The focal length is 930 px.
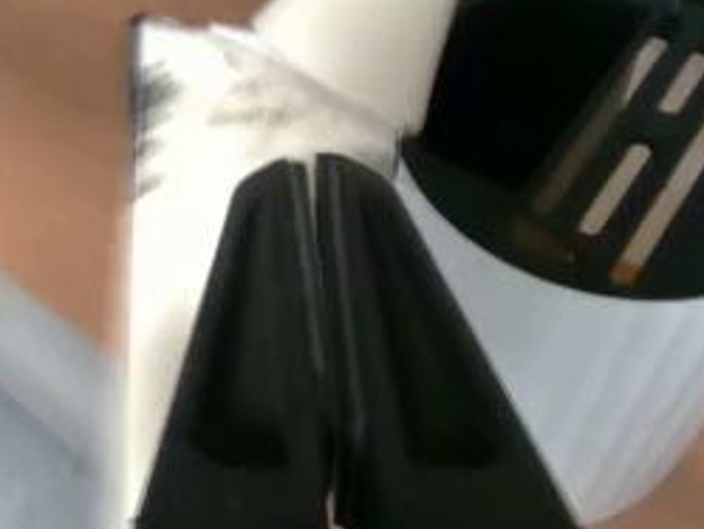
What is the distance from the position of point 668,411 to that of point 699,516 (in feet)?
0.489

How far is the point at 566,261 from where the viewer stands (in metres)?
0.273

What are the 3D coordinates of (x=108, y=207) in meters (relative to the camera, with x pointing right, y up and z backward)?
(-0.145, 0.033, -0.531)

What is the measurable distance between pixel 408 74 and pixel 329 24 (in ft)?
0.045

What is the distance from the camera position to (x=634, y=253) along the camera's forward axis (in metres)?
0.276

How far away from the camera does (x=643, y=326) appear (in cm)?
26.1

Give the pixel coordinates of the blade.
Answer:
(185,312)

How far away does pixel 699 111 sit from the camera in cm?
29.8

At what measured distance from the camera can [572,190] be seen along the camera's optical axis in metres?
0.288

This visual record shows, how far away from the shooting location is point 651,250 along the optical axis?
10.89 inches

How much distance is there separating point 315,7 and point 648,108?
20.1cm

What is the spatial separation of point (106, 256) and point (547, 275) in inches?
12.32

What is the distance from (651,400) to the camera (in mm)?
290

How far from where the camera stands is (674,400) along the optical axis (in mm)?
295

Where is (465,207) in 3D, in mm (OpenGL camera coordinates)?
(33, 17, -282)
